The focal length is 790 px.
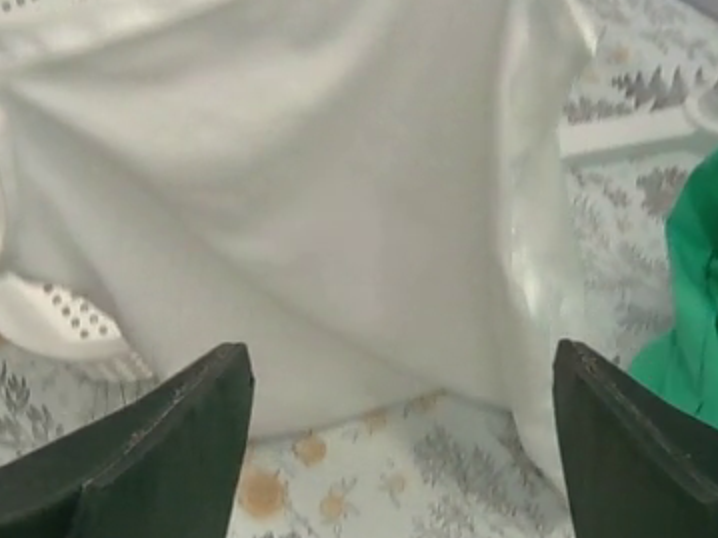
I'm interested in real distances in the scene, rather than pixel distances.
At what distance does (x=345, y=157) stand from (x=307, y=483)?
9.80 inches

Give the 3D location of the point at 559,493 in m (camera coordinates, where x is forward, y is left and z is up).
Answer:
(0.471, -0.122, -0.136)

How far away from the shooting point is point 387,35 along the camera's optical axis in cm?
26.6

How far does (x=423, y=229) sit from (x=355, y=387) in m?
0.153

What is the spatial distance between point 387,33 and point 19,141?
0.416 ft

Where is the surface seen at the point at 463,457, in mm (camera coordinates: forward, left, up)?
(486, -65, -116)

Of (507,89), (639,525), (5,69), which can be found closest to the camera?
(639,525)

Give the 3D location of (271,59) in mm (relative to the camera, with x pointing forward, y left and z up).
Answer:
(263, 29, 70)

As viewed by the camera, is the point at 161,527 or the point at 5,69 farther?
the point at 5,69

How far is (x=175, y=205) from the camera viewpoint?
0.964ft

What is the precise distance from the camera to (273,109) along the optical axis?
27.2cm

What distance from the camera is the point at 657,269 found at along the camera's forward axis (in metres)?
0.560

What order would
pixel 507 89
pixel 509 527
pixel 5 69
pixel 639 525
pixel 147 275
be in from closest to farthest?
pixel 639 525, pixel 5 69, pixel 507 89, pixel 147 275, pixel 509 527

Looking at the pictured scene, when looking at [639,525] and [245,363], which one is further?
[245,363]

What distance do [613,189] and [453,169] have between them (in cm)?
33.8

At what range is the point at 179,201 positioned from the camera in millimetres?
292

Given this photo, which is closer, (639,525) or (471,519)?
(639,525)

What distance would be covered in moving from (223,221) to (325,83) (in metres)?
0.069

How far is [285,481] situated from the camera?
480 mm

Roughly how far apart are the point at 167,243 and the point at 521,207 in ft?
0.458

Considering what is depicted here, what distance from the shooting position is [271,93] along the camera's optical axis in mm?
269

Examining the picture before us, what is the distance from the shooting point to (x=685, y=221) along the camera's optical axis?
0.445m

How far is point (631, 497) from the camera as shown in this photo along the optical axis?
9.7cm
